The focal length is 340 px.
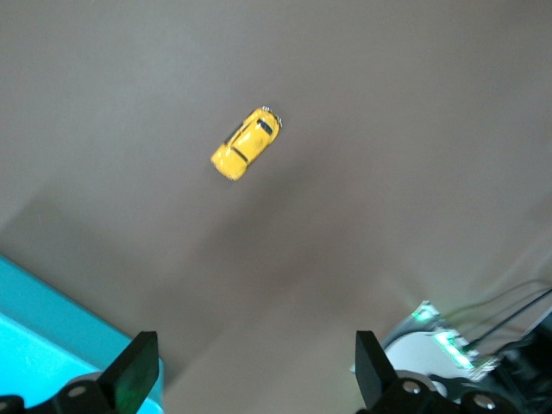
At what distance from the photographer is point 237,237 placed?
50.8 cm

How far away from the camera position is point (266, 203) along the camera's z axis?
50.4cm

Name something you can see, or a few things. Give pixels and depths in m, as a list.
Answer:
- car (247, 144): 0.437 m

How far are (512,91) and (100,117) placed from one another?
629mm

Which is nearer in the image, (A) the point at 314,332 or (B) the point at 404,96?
(B) the point at 404,96

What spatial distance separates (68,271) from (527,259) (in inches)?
31.58

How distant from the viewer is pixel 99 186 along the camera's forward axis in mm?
447

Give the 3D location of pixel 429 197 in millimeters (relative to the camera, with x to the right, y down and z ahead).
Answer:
(254, -22, 562)

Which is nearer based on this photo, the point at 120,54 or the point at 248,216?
the point at 120,54

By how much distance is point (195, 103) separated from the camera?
447 mm

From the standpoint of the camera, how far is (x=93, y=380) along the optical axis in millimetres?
112

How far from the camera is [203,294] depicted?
0.52 meters

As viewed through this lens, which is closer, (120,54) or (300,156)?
(120,54)

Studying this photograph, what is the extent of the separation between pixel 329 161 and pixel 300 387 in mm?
413

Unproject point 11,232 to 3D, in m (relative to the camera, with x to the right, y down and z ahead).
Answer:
(-0.353, 0.029, 0.438)

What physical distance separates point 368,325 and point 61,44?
0.62 m

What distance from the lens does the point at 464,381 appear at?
1.728 feet

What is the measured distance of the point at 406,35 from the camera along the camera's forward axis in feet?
1.58
